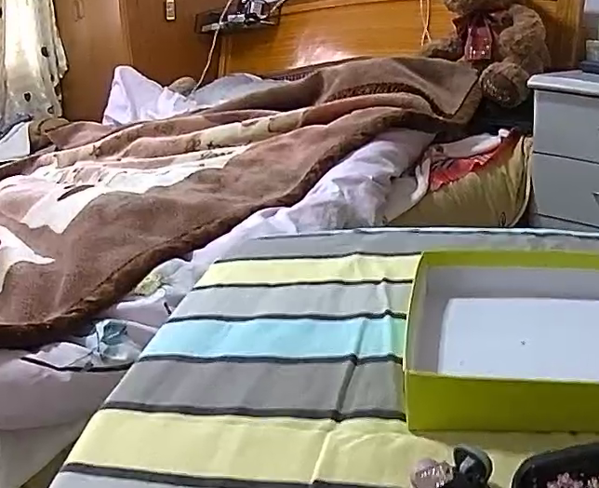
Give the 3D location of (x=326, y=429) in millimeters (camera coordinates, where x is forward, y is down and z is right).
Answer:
(279, 93, 12)

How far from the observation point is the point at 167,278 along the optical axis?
64.3 cm

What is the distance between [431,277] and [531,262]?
71 mm

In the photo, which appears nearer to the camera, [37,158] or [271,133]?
[271,133]

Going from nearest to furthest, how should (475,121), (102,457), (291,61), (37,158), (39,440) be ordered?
(102,457)
(39,440)
(475,121)
(37,158)
(291,61)

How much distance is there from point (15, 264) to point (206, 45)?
5.790ft

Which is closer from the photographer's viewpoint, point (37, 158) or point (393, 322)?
point (393, 322)

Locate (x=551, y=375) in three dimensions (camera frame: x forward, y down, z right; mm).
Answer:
(286, 69, 137)

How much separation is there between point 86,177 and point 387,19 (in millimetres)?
1049

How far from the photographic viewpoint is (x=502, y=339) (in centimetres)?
32.6

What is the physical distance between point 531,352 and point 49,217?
35.89 inches

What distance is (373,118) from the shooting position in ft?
3.400

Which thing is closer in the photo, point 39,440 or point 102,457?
point 102,457

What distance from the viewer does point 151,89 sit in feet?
6.780

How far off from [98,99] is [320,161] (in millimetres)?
1808

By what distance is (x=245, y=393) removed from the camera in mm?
319

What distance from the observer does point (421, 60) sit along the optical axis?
51.36 inches

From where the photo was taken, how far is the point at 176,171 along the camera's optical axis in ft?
3.828

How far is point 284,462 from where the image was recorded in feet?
0.855

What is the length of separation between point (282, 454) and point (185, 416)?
0.071 metres

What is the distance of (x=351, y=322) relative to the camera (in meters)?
0.373

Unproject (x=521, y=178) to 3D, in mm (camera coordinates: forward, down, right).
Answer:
(1162, -157, 458)

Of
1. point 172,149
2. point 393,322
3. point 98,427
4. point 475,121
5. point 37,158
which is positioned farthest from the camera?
point 37,158
